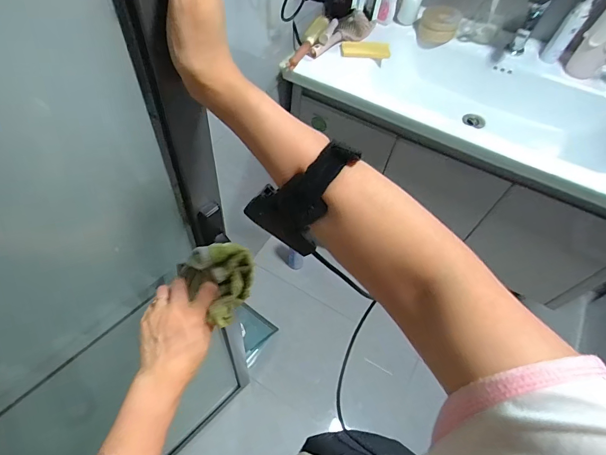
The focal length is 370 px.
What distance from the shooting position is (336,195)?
0.875ft

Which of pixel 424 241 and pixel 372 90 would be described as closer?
pixel 424 241

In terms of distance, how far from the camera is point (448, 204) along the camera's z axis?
1.21 meters

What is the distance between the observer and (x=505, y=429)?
197 mm

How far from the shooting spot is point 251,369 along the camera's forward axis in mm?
1305

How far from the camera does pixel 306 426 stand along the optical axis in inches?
48.11

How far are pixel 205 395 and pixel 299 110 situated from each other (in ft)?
3.26

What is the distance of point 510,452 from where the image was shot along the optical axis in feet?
0.64

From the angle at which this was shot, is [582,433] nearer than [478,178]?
Yes

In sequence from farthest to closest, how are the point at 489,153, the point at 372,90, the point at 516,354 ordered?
the point at 372,90 → the point at 489,153 → the point at 516,354

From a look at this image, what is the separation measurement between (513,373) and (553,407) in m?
0.02

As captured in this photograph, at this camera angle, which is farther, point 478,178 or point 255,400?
point 255,400

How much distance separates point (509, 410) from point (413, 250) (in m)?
0.10

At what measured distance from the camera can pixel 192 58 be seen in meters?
0.25

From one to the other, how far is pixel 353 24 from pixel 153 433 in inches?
45.01

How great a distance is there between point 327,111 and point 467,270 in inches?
38.75

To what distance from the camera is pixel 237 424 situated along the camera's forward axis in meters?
1.22

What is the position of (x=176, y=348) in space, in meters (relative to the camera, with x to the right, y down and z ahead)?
(-0.137, 0.130, 0.382)

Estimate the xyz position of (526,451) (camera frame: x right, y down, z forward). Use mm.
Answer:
(109, 111, 188)

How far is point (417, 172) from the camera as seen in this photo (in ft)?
3.79

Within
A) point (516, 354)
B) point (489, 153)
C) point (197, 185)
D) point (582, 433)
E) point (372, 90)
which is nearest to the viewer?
point (582, 433)

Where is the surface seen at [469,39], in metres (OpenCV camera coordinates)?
(0.471, -0.536, 1.132)

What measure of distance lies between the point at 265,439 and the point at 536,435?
1.22m
